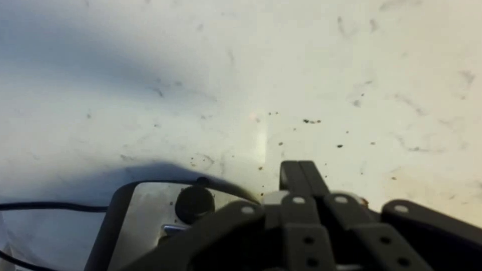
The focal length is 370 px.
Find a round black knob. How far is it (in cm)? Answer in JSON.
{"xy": [195, 201], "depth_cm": 26.1}
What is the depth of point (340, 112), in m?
0.239
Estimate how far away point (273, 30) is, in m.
0.203
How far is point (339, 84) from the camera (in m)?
0.224
